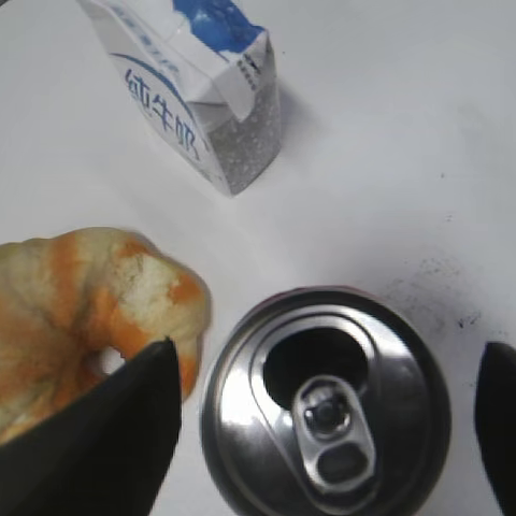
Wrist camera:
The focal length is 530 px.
The straight-line distance between the gripper tips and the can @ (326,414) is 1.2cm.
